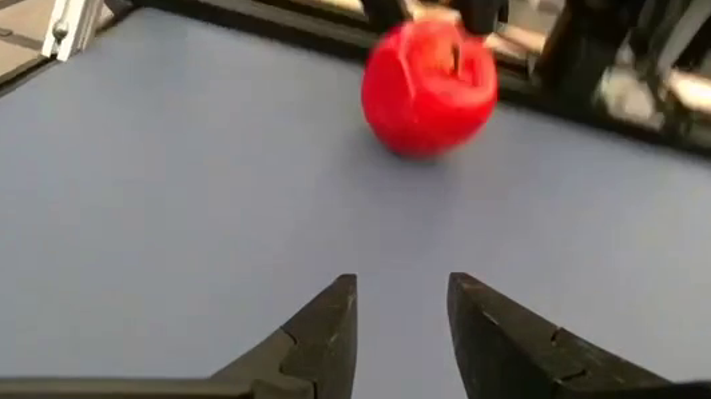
Comparing pixel 107,198 and pixel 76,112, the more distant object is pixel 76,112.
Seen from the camera, pixel 580,163 lies further off than pixel 102,310 by about 5.7 inches.
Weighing pixel 622,187 against the red apple located at 429,86 for camera distance, the nearer is the red apple located at 429,86.
Pixel 401,100 sits 9.7 inches from the camera.
From the viewpoint of this photo, pixel 322,79 is 13.4 inches away.
